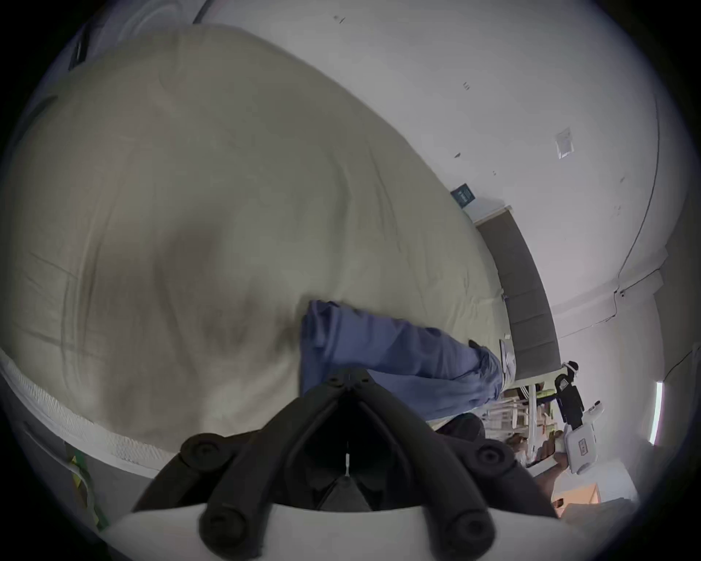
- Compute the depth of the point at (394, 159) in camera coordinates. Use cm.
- The z-distance from the camera to the point at (394, 159) is 55.7 centimetres.
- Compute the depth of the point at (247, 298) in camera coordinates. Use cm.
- The z-distance from the camera to the point at (247, 298) is 15.3 centimetres.
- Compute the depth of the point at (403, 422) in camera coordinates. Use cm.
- The z-distance from the camera to the point at (403, 422) is 6.2 centimetres.
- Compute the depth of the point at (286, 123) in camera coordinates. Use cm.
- The z-distance from the camera to the point at (286, 123) is 26.3 centimetres.
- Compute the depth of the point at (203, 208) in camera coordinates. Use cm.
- The z-distance from the camera to the point at (203, 208) is 14.6 centimetres.
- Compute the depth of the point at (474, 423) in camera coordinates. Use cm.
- The z-distance from the camera to the point at (474, 423) is 40.2 centimetres.
